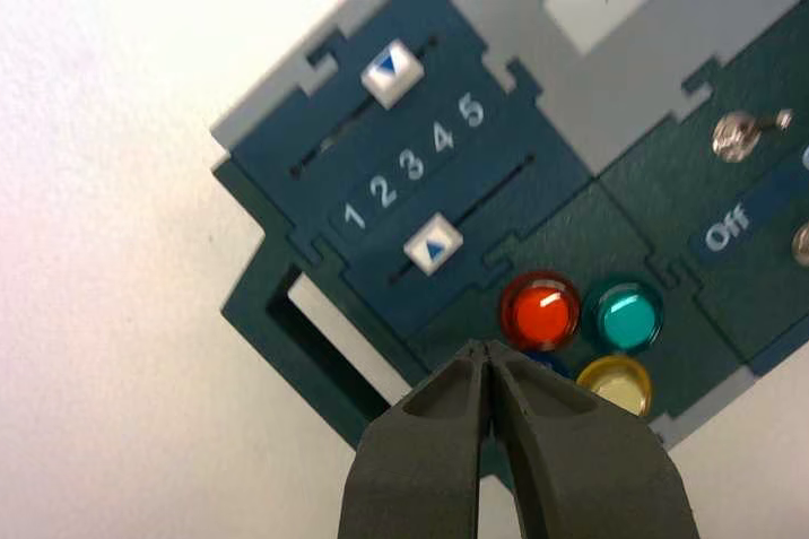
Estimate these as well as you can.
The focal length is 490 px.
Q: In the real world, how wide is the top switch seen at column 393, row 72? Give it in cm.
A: ~2.0 cm
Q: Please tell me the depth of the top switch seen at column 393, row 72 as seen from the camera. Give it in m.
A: ~0.176 m
